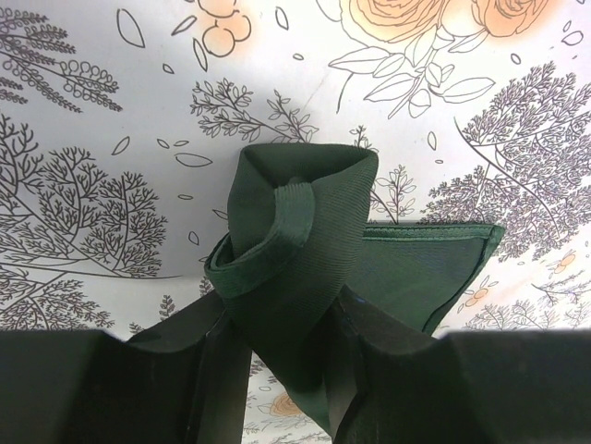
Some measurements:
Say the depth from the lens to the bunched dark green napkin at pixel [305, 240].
9.0 cm
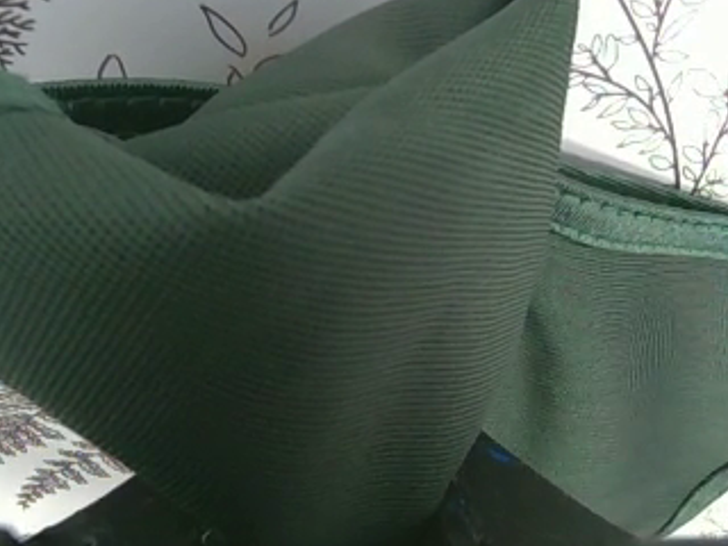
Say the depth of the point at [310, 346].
7.9 cm
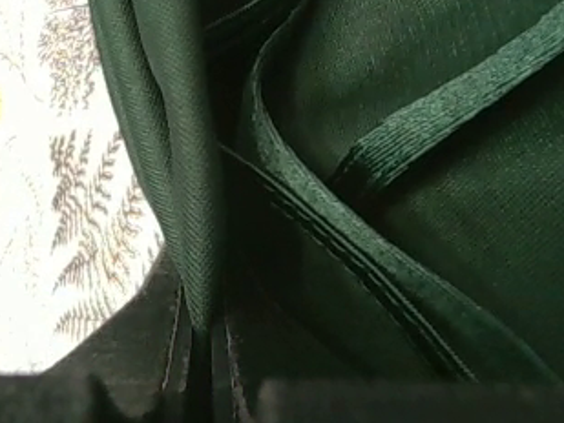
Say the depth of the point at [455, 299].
11.2 cm
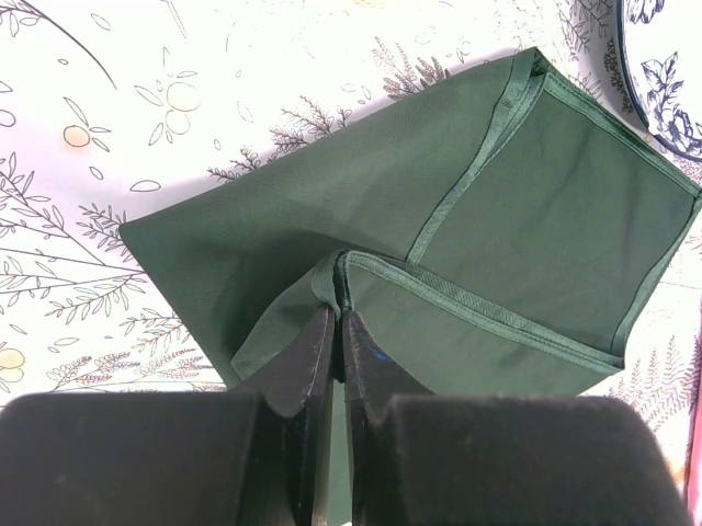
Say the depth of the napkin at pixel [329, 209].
18.9 cm
